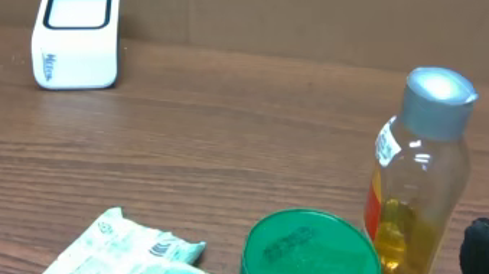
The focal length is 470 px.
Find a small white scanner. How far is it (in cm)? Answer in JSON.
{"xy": [74, 39], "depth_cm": 50.0}
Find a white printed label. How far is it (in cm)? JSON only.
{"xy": [388, 147], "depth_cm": 22.9}
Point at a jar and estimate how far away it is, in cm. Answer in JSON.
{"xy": [310, 266], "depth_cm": 20.9}
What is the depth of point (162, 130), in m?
0.457
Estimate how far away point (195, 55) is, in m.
0.620
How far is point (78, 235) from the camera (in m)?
0.328
